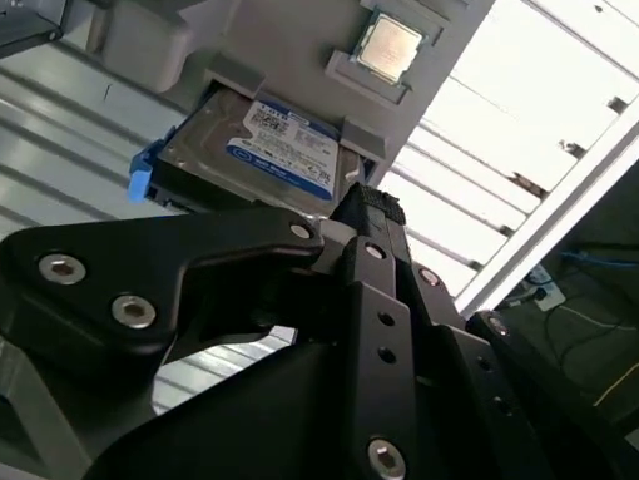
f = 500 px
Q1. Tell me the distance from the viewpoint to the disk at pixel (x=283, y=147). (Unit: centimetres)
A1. approx. 28.0cm

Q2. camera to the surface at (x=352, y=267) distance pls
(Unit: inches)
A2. approx. 4.5in

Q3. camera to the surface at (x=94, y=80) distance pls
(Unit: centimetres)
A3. approx. 35.7cm

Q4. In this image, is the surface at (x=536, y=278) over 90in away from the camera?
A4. no

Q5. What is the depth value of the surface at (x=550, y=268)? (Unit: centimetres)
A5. approx. 136.8cm

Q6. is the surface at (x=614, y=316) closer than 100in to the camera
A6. yes

